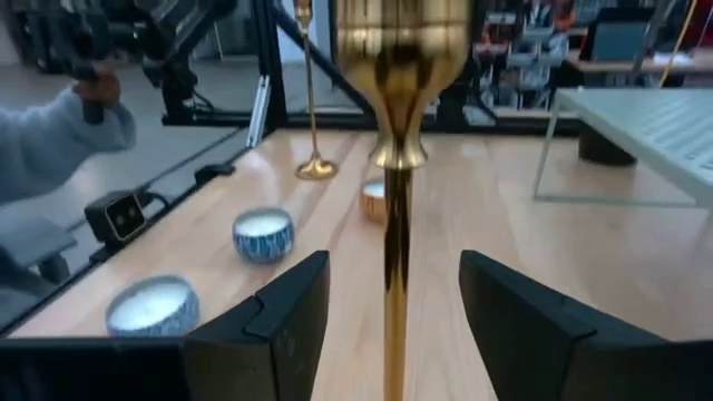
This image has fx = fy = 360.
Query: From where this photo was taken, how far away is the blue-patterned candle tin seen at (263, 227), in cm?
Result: I'd estimate 37 cm.
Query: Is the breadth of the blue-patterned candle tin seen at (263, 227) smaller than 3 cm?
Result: no
